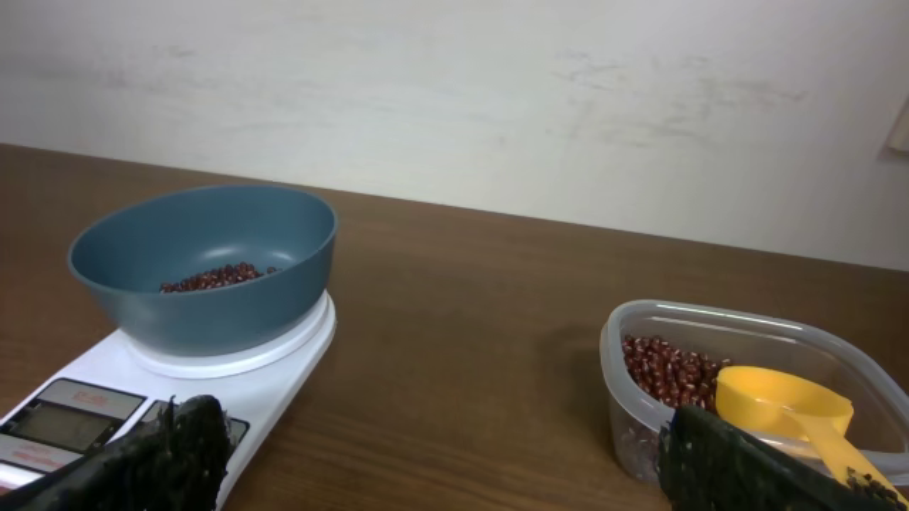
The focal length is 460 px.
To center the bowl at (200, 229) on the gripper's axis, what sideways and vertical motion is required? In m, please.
Left 0.211 metres, down 0.069 metres.

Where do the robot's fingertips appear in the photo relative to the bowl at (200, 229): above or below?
Below.

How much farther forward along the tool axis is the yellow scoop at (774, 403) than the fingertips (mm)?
Roughly 123 millimetres.

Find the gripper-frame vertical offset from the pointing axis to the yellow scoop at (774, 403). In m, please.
Down 0.107 metres.

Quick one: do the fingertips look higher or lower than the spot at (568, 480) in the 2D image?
Higher.

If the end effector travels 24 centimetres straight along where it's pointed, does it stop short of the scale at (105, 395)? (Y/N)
N.

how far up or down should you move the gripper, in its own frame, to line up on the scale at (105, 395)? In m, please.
Down 0.131 metres.

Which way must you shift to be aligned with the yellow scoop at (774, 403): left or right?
Right.

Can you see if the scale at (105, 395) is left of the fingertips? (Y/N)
Y.

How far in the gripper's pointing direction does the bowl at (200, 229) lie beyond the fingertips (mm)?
Roughly 285 millimetres.

